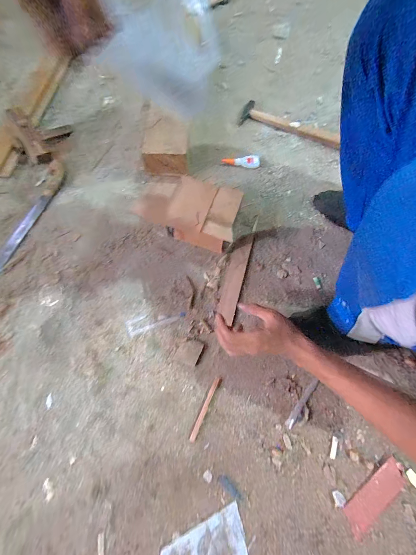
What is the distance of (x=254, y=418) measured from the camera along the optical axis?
1.571 feet

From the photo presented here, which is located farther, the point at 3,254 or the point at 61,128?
the point at 61,128

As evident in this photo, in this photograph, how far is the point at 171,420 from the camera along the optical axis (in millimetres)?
483

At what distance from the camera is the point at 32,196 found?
65.1cm

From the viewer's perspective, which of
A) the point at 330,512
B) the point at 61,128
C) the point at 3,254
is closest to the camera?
the point at 330,512

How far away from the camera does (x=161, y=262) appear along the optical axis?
0.589 meters

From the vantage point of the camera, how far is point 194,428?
478 millimetres

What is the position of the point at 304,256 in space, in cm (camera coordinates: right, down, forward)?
(23.1, -5.2, 59.2)

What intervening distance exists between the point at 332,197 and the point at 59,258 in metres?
0.701

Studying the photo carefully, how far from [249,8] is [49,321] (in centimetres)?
159.1

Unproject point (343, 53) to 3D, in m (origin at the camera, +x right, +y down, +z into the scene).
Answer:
(0.469, -0.775, 0.831)

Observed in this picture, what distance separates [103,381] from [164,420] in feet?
0.483

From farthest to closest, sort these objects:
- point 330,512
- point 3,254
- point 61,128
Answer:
point 61,128 → point 3,254 → point 330,512

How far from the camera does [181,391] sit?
0.500m

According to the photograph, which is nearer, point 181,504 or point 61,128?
point 181,504

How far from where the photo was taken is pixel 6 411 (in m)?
0.482

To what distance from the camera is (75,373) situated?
0.511 meters

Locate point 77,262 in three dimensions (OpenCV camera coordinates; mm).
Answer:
(-312, -37, 581)

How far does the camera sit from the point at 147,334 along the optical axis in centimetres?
53.5

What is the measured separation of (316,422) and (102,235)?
0.611 m

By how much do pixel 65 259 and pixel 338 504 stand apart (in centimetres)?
72.5

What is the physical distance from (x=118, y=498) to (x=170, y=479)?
9.3 centimetres
